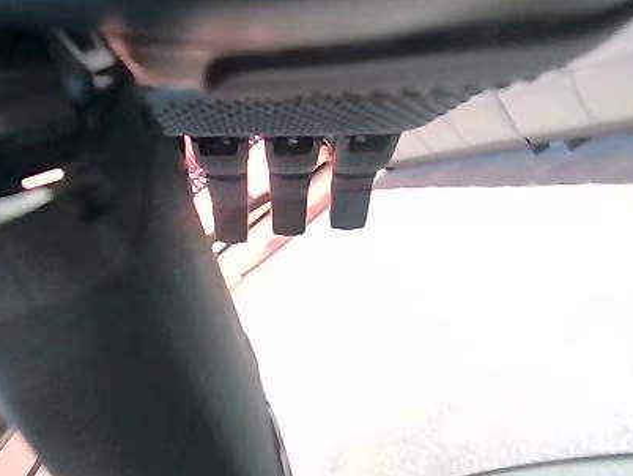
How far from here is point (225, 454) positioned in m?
0.07

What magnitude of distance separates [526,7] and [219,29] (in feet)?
0.11

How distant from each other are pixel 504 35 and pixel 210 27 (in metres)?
0.03

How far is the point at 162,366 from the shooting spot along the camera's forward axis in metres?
0.06

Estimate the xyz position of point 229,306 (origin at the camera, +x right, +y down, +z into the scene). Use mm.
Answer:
(-14, 11, 75)

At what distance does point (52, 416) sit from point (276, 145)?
82 mm

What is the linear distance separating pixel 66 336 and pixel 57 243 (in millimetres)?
13

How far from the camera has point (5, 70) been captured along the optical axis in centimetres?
5.1

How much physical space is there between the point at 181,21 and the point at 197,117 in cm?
2.6

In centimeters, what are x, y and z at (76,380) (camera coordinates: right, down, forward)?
(-3.2, 1.9, 5.9)

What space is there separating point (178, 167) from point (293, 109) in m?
0.02

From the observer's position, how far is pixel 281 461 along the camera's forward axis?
9.0 cm

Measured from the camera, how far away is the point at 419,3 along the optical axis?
0.176ft

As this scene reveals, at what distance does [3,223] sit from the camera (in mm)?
49

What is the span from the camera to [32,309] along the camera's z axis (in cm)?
5.3

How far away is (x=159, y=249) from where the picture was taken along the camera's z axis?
6.1cm

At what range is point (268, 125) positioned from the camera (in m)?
0.08

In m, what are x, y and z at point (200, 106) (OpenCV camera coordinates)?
(-0.018, -0.020, 0.072)
